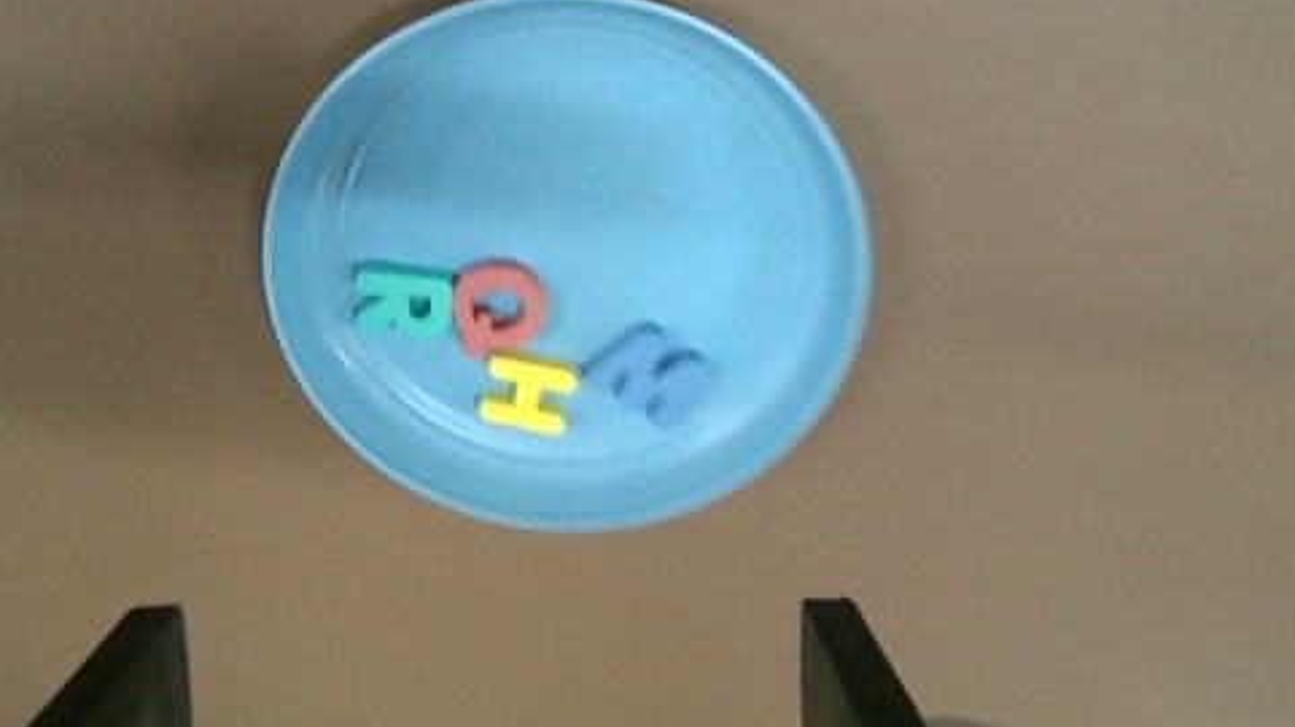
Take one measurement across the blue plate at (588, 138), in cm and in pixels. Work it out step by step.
True size ≈ 19.6 cm
Edges: (265, 259), (868, 259)
Apparent size = 868 − 265 = 603 px
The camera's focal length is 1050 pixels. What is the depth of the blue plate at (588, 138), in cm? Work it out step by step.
Distance = focal length × true size ÷ apparent size = 1050 × 19.6 ÷ 603 = 34.1 cm
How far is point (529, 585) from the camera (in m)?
0.43
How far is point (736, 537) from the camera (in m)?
0.41
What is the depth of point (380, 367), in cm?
37.6
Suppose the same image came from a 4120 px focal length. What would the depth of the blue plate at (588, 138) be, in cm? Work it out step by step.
Distance = focal length × true size ÷ apparent size = 4120 × 19.6 ÷ 603 = 133.9 cm
